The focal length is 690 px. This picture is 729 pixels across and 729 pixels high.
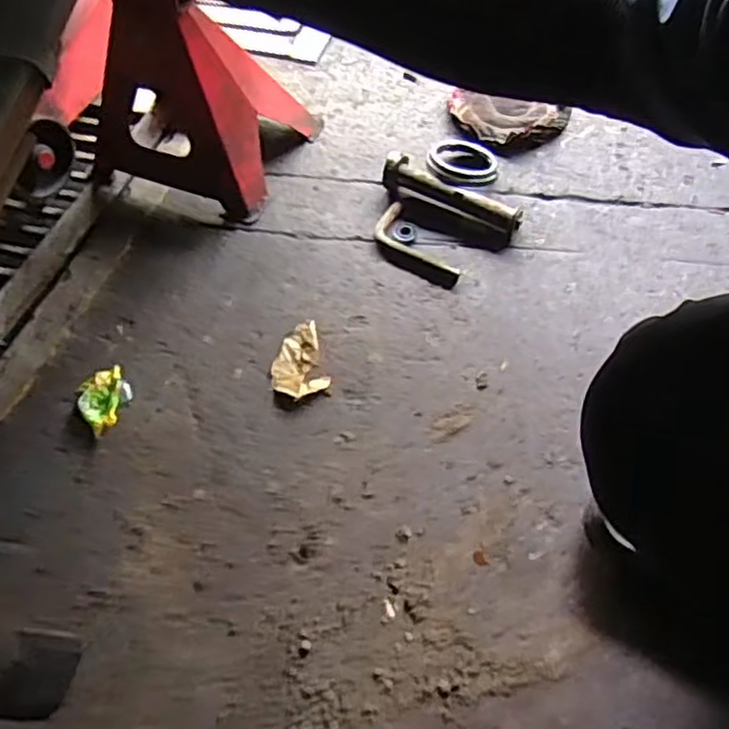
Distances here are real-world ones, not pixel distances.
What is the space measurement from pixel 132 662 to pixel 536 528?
37.4 centimetres

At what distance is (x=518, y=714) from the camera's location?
25.27 inches

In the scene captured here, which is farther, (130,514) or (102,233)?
(102,233)

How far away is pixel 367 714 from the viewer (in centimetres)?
66.4

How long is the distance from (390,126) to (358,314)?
33.4 cm

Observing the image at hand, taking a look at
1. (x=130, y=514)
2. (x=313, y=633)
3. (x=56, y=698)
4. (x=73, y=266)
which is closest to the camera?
(x=56, y=698)

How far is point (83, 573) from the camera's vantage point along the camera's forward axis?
2.490 ft

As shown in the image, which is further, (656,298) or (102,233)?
(102,233)

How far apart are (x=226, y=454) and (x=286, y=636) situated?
18.9 cm

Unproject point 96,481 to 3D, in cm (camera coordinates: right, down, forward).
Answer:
(-26.2, 10.7, 79.8)

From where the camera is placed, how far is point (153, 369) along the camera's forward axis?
0.847 m

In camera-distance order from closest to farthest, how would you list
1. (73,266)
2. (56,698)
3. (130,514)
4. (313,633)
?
(56,698) → (313,633) → (130,514) → (73,266)

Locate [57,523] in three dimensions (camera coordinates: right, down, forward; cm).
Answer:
(-29.1, 14.3, 78.9)

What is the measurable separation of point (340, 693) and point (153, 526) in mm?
241

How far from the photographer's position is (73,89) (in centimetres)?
103.7

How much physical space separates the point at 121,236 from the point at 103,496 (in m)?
0.331

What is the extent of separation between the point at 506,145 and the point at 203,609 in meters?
0.671

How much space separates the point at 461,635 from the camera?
675 mm

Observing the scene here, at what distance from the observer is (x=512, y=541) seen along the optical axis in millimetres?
705

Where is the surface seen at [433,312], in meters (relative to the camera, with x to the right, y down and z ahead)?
(0.085, -0.065, 0.834)

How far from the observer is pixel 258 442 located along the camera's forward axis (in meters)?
0.794

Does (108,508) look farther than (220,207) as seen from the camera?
No

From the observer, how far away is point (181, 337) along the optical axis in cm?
86.5
